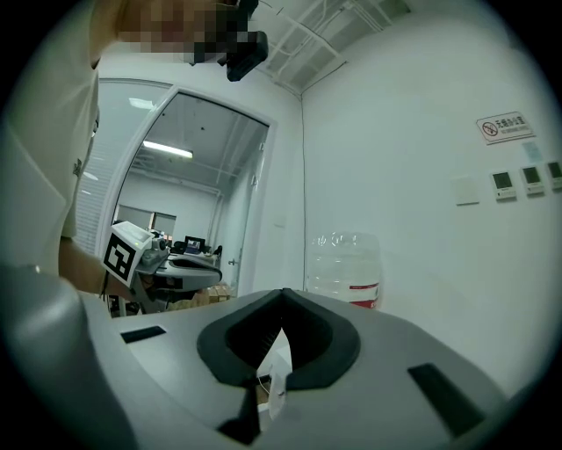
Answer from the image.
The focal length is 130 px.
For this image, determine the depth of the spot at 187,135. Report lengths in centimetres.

Somewhere near 252.5 centimetres.

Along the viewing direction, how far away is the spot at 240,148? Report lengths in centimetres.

I'd estimate 270.0 centimetres.

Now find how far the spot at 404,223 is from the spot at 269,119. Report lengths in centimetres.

approx 130.7 centimetres

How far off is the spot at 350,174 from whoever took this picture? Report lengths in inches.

About 24.4 inches from the camera.

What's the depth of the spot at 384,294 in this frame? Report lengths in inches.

Estimated at 15.5 inches.

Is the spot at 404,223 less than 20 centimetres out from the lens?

no

